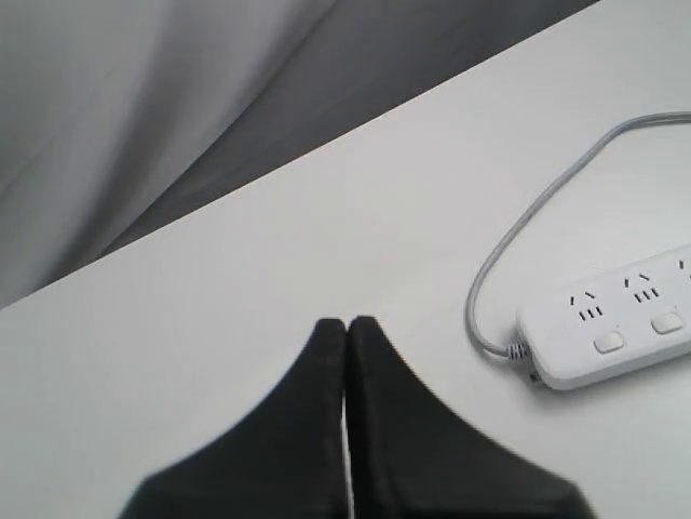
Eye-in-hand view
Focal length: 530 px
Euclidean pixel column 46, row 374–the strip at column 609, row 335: 56.3 cm
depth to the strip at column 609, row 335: 40.4 cm
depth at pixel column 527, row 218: 52.7 cm
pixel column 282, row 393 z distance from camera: 8.3 cm
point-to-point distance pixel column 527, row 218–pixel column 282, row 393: 48.6 cm
